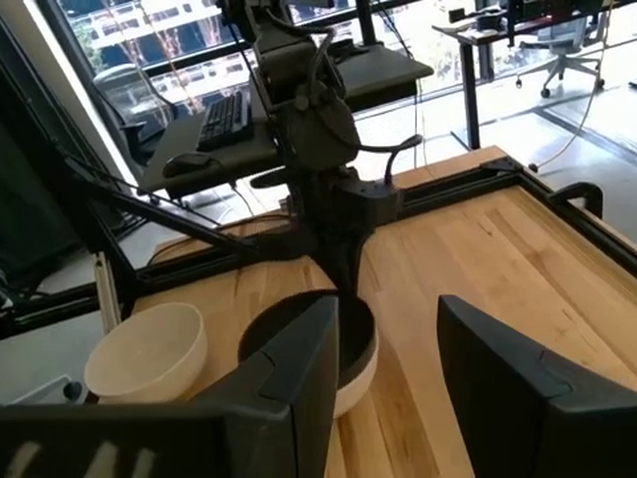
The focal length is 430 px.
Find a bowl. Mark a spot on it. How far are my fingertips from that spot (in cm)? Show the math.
Where the fingertips would meet: at (393, 313), depth ≈ 10.9 cm
Bowl: at (147, 357), depth ≈ 59.2 cm
Forward = object depth - fingertip depth = 59.2 - 10.9 = 48.3 cm
Right of the fingertips ≈ -29.2 cm
Down from the fingertips ≈ 14.5 cm
Distance = √(forward² + right² + down²) = √(48.3² + (-29.2)² + 14.5²) = 58.3 cm
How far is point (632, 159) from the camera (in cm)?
240.5
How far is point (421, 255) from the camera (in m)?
0.691
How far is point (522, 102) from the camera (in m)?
3.429
